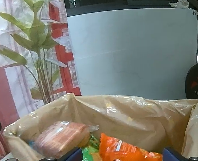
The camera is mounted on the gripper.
What's the distance to point [160, 11] from the camera position?
Answer:
Approx. 1245 millimetres.
Q: distance between the pinkish-red wrapped pack located at [62, 137] and the tan plastic-lined bag located at [134, 111]?
Answer:
Approx. 139 millimetres.
Estimate, in the real 3D scene, the distance from point [165, 112] to point [43, 23].
Answer:
Approx. 652 millimetres.
